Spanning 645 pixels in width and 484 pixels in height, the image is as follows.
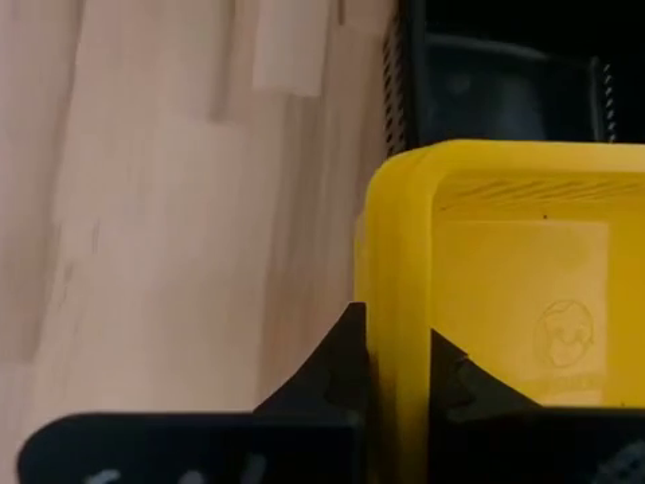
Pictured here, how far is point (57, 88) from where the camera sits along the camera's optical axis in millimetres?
234

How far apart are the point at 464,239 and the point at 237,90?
0.590 ft

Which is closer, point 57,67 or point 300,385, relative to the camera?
point 300,385

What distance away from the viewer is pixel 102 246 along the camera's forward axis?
23.3 centimetres

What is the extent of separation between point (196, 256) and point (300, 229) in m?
0.061

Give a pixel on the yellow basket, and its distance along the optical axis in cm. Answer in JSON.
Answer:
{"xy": [395, 316], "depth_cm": 6.7}

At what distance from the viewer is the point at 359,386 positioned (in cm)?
6.5

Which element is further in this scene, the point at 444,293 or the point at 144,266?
the point at 144,266

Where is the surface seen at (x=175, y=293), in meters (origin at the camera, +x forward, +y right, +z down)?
(0.240, -0.080, 0.028)

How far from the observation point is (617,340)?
0.462 feet

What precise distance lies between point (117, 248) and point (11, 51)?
0.376 ft

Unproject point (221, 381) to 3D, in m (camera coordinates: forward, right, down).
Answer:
(0.243, -0.056, 0.077)

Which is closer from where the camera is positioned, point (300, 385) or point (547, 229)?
point (300, 385)

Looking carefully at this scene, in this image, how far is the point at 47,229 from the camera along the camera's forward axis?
0.745 ft

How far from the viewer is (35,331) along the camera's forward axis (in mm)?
221

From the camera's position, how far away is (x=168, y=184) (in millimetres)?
244

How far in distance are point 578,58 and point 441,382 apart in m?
0.289

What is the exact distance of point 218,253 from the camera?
0.813ft
